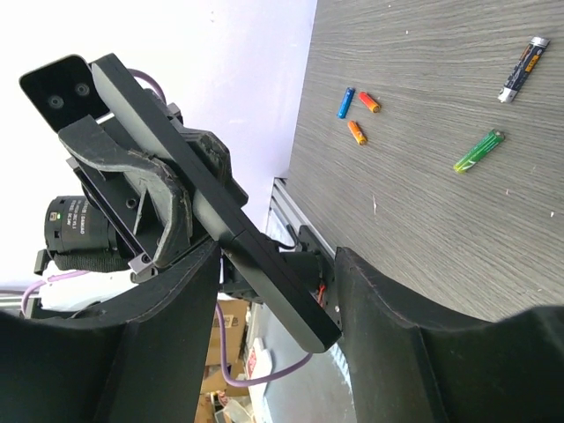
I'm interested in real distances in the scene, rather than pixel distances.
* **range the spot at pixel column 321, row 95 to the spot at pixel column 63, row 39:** 0.429 m
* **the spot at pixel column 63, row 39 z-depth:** 0.557 m
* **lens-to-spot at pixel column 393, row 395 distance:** 0.074 m
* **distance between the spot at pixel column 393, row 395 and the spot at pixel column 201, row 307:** 0.068 m
